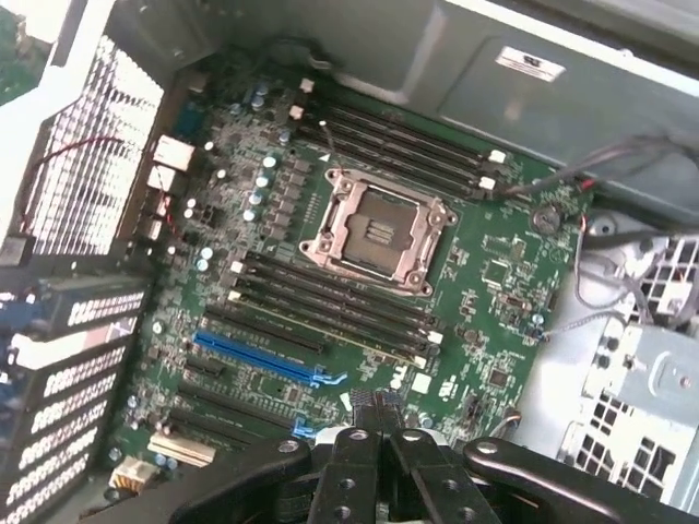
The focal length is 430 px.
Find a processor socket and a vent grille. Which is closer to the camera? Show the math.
Processor socket: pixel (379, 231), depth ≈ 31.7 cm
Vent grille: pixel (81, 190), depth ≈ 22.7 cm
Compare the depths: 22.7 < 31.7
Closer: vent grille
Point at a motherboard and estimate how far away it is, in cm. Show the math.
Location: (341, 255)
Edges: (152, 255), (541, 339)
Size in the image = √((541 − 152)² + (339 − 255)²) = 398 px
Actual size ≈ 29.2 cm
Depth = focal length × actual size / size in the image = 430 × 29.2 / 398 = 31.5 cm
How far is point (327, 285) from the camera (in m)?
0.315
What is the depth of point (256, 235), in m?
0.316
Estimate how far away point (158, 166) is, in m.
0.286
